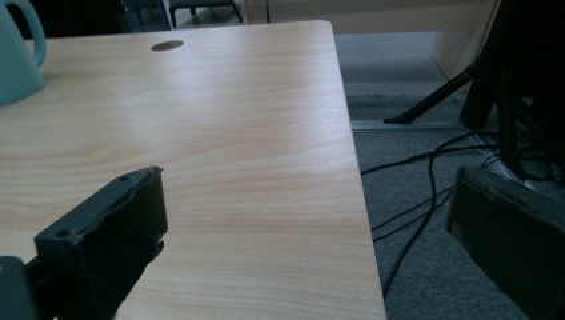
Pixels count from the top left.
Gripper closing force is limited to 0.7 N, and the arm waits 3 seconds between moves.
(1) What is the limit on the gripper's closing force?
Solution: 0.7 N
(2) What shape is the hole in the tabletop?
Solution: The hole in the tabletop is round.
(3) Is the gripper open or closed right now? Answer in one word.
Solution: Open
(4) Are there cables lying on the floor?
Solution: Yes, there are dark cables on the floor.
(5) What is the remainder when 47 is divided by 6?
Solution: The remainder is 5
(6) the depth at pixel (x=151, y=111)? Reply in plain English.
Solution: Approximately 27.4 centimeters.
